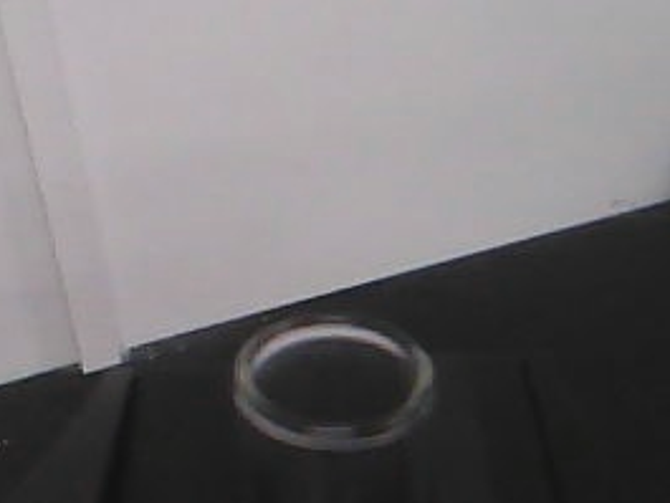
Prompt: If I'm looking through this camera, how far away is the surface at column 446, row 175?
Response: 80.5cm

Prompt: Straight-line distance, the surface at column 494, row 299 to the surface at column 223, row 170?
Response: 18.9cm

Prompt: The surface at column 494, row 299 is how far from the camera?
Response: 79.0cm

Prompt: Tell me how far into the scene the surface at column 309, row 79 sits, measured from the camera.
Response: 74.1cm

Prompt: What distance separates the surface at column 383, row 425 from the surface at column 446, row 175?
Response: 71.3cm

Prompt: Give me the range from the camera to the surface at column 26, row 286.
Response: 74.0cm

